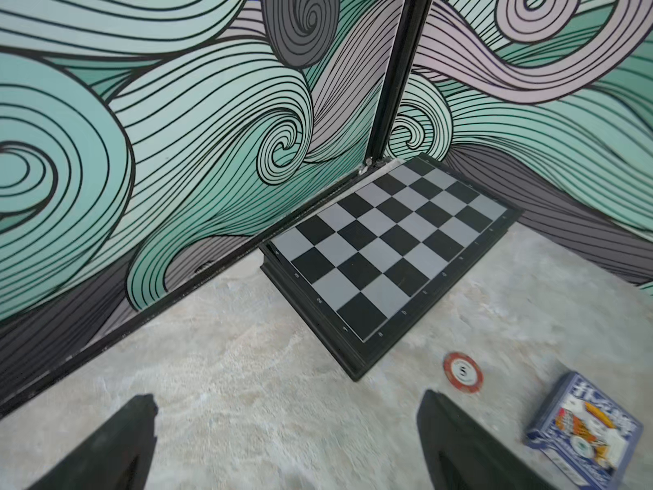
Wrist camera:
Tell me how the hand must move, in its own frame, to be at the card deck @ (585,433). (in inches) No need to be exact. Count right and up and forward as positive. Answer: (+11, -7, +4)
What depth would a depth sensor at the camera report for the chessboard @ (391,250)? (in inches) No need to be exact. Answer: 14
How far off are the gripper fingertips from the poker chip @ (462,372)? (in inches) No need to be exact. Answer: 11
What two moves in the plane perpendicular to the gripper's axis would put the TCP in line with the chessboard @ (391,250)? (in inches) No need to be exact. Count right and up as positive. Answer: (+5, -3)
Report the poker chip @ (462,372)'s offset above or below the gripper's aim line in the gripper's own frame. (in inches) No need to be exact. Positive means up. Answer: -6
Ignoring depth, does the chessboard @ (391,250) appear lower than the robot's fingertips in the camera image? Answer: no
